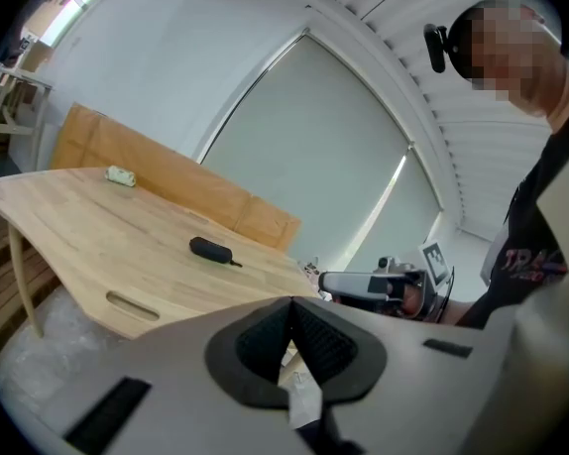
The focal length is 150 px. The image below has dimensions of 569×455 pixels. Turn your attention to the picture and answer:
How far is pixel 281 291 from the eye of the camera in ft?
1.889

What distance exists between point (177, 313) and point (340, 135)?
5.078 feet

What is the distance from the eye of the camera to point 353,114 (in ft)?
3.701

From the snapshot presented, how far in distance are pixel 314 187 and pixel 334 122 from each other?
0.626 meters

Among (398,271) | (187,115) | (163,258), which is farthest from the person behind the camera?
(187,115)

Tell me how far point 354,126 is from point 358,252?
135.6cm

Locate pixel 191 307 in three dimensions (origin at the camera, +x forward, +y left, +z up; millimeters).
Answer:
(292, 214, -186)

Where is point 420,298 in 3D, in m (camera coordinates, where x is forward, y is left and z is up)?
(0.130, -0.161, -0.086)

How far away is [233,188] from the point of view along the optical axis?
857 mm

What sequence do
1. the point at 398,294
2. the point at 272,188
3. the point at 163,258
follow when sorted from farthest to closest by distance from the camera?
the point at 272,188 → the point at 163,258 → the point at 398,294

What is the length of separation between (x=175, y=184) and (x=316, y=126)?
1134 millimetres

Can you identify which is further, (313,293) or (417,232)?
(417,232)

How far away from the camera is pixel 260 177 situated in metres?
1.111

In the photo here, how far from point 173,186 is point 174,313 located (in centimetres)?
73.8

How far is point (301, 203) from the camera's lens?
1.276 meters

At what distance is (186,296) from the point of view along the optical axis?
310 mm

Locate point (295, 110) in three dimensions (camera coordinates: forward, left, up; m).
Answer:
(1.008, -0.087, 0.936)

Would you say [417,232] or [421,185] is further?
[417,232]

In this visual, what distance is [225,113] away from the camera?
2.754 ft

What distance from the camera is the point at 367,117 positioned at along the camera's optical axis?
116.7 cm

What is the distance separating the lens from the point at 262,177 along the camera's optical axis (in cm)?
111.5

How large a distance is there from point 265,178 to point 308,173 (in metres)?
0.373

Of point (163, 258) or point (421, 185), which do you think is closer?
point (163, 258)
